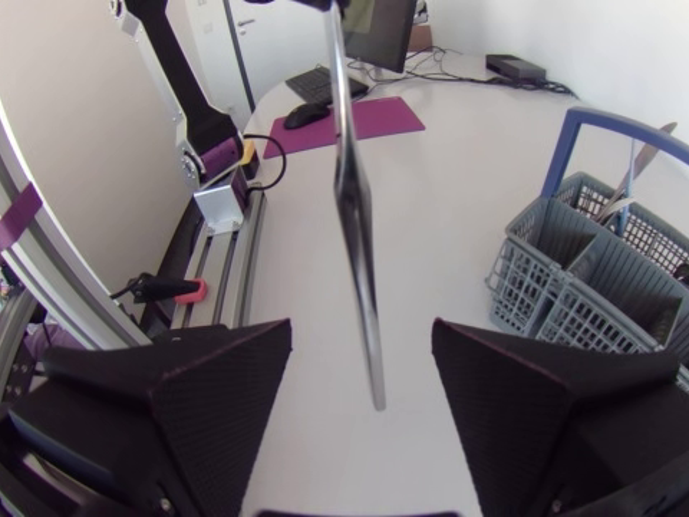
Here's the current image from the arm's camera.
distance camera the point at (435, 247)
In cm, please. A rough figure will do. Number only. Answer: 40
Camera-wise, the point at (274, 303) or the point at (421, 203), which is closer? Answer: point at (274, 303)
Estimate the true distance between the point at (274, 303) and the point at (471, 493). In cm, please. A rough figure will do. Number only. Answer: 29
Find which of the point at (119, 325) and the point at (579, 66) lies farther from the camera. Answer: point at (579, 66)
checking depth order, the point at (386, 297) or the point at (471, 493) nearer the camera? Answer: point at (471, 493)
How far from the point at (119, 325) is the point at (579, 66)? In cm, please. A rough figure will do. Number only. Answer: 115
